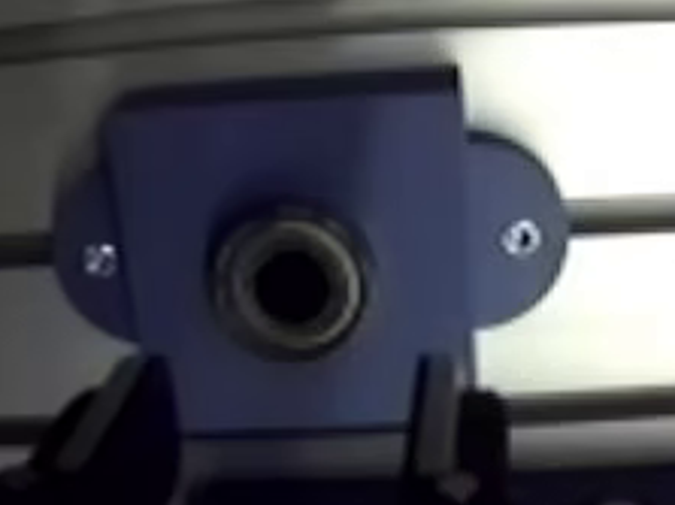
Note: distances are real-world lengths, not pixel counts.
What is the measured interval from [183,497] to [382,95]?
12.5 centimetres

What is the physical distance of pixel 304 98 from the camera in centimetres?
23.7

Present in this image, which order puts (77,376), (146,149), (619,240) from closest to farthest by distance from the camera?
1. (146,149)
2. (619,240)
3. (77,376)

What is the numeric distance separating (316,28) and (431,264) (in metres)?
0.060

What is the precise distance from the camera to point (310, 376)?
254 mm

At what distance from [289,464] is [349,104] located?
0.104m

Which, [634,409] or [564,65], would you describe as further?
[634,409]

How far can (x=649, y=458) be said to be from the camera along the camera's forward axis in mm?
286

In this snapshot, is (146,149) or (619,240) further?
(619,240)

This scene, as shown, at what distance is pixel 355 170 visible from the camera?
24.0 centimetres

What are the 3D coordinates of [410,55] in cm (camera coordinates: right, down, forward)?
(1.6, -4.3, 25.5)

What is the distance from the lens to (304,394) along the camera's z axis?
256mm

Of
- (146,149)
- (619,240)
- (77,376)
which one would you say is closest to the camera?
(146,149)

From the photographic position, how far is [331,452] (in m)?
0.293

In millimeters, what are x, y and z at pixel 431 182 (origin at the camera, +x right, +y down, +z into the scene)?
(19, -14, 239)

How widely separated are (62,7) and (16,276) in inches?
2.68

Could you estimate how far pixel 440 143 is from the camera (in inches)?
9.32

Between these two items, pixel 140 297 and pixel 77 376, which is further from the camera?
pixel 77 376

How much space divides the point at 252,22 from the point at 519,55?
61 millimetres

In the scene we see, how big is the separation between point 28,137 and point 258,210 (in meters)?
0.065

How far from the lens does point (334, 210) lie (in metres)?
0.242

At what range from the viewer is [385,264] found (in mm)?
246

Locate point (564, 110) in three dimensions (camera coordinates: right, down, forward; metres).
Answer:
(0.051, -0.032, 0.256)
